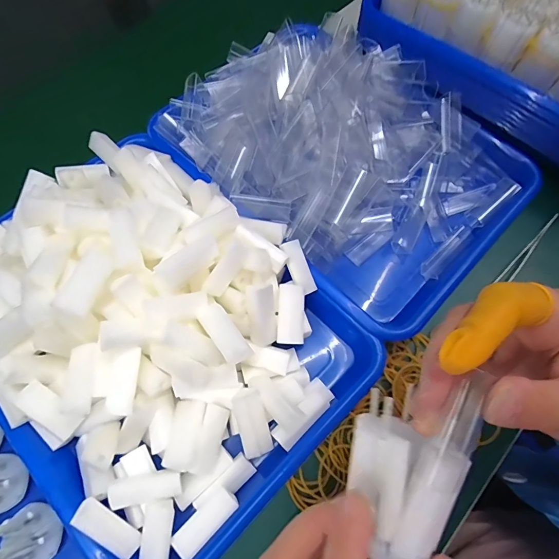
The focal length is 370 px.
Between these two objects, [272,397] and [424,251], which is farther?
[424,251]

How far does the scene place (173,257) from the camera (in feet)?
0.89

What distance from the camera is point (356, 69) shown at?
13.79 inches

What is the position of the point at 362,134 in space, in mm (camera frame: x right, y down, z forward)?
(80, -139, 353)

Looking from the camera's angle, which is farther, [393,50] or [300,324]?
[393,50]

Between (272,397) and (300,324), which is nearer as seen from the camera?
(272,397)

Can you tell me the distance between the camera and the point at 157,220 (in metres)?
0.29

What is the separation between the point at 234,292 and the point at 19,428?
0.586ft

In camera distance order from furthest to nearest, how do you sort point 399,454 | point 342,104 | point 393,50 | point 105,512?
point 393,50 → point 342,104 → point 105,512 → point 399,454

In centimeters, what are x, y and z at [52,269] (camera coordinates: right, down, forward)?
(-15.0, -0.7, 24.4)

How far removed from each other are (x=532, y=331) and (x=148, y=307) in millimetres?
225

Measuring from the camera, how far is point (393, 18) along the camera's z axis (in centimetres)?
39.6

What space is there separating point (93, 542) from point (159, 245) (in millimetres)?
201

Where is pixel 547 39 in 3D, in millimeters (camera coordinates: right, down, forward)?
(241, -216, 331)

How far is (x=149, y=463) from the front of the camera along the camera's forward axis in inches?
10.32

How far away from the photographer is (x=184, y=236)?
0.28m

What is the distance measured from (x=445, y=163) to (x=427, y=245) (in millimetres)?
84

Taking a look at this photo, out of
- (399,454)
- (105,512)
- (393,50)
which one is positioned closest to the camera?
(399,454)

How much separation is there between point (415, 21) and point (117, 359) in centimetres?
44.4

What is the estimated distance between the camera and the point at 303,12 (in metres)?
0.74

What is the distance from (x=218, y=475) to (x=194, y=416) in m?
0.04

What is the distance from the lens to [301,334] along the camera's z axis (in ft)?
0.93

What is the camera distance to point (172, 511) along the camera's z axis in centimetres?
24.4
